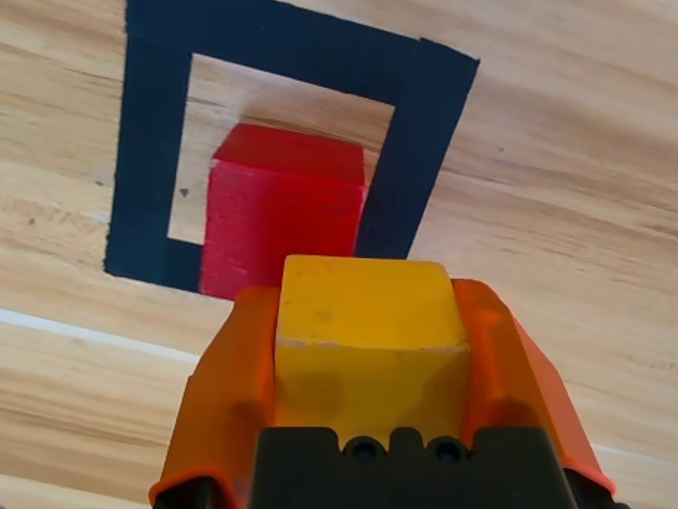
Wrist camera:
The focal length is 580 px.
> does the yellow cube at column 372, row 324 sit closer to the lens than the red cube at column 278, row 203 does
yes
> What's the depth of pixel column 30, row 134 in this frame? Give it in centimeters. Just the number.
18.3
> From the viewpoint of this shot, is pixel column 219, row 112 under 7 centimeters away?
no
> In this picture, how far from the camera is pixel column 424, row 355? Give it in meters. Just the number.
0.118
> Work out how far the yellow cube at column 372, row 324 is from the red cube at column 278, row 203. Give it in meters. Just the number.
0.045
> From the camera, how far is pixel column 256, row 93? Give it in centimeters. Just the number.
17.6
